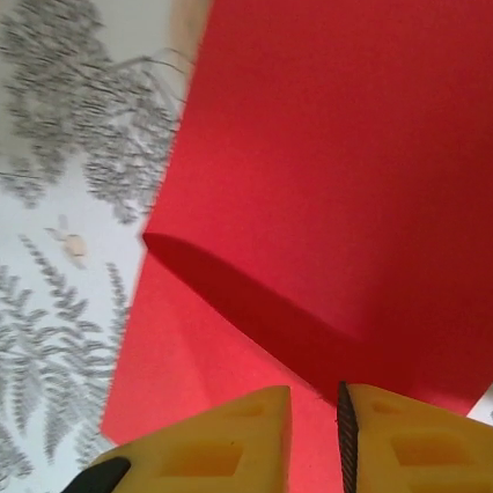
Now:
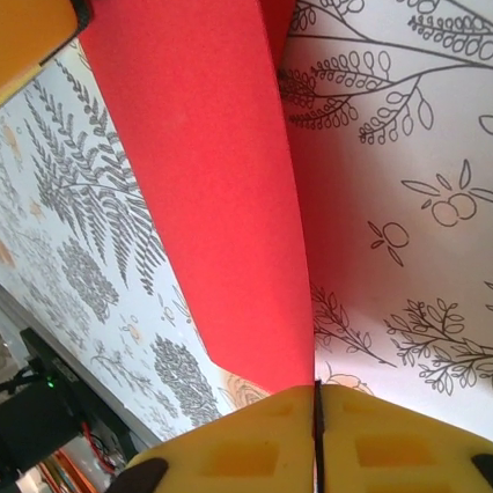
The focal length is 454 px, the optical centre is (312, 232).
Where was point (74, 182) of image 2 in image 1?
[5, 349]
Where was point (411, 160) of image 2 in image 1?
hidden
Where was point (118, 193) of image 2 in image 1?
[73, 375]
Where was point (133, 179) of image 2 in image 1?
[102, 369]
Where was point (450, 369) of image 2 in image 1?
out of view
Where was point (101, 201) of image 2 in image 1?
[42, 376]
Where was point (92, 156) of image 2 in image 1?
[45, 335]
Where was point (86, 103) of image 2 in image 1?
[56, 289]
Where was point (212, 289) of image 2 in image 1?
hidden
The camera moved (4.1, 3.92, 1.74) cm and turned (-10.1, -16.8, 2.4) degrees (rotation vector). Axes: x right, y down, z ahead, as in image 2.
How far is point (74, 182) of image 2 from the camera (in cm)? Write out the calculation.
In image 1: (5, 349)
Lens distortion: small
Corrected for the turn = (5, 349) rotated by (10.1, 16.8, -2.4) degrees = (179, 265)
Shift in x = 179 - 74 = 105 px
Pixels from centre = 179 - 312 = -133 px
Depth = (focal length * move right - pixels from centre * move ahead) / shift = (454 * 4.1 - (-133) * 1.74) / 105 = (1861.4 - (-231.42)) / 105 = 2092.82 / 105 = 19.9 cm
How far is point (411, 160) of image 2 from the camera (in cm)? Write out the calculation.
In image 1: hidden, so can't triangulate
Depth by eye ≈ 8.2 cm
